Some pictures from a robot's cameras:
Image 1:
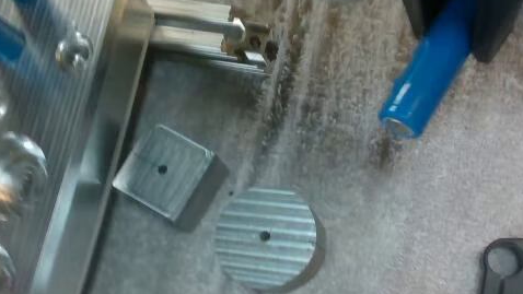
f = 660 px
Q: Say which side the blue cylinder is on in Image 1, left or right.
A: Right
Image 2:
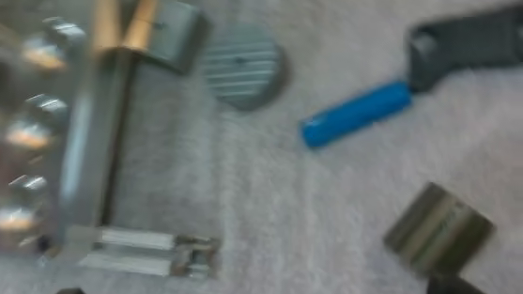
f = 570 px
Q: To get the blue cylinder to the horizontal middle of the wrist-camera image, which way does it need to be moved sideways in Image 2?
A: Left
